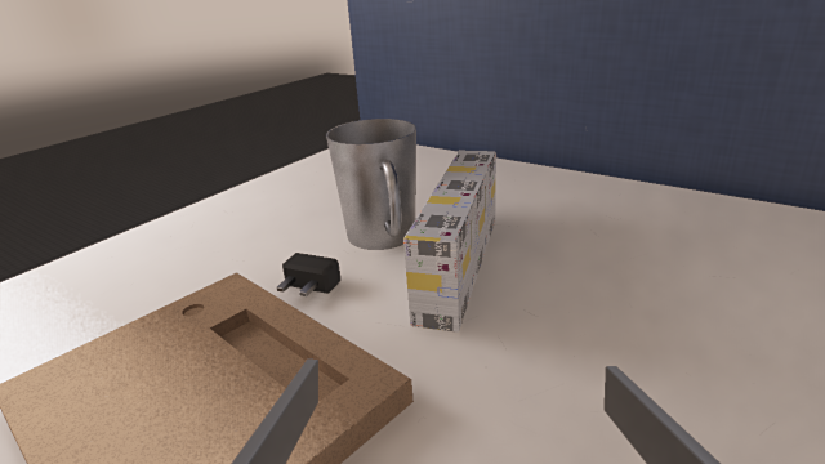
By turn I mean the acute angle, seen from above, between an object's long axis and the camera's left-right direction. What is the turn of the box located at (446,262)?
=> 74 degrees
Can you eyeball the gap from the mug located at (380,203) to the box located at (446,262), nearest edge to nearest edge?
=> 3 cm
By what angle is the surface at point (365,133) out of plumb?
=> 4 degrees
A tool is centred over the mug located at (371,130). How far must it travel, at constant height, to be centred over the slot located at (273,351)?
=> 21 cm
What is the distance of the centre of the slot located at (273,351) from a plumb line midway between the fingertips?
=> 19 cm
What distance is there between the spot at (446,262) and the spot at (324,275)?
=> 12 cm
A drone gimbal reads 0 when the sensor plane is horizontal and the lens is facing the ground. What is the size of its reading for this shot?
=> 63 degrees
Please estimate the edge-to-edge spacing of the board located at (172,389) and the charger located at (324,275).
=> 1 cm
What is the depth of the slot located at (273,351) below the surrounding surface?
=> 1 cm
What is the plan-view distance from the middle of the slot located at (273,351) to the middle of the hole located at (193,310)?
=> 9 cm
